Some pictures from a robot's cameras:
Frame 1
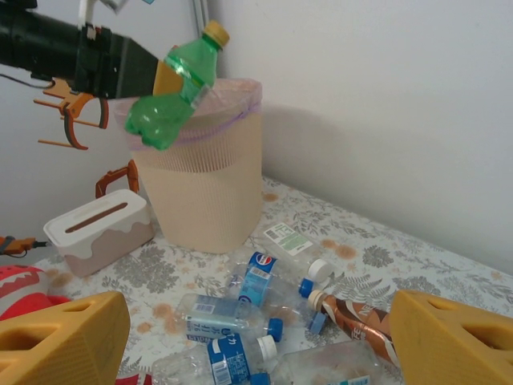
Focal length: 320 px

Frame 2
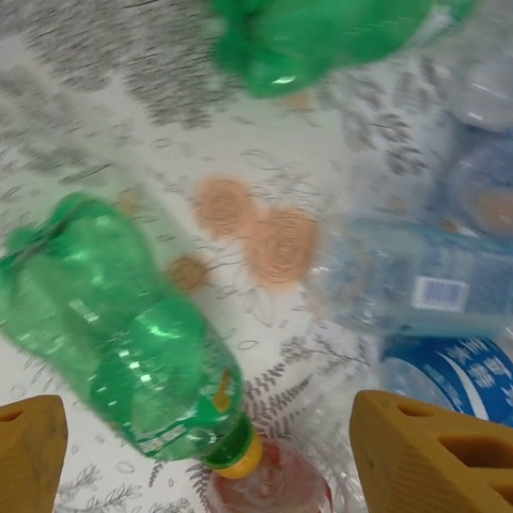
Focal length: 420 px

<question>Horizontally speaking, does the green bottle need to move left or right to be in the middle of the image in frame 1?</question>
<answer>Right</answer>
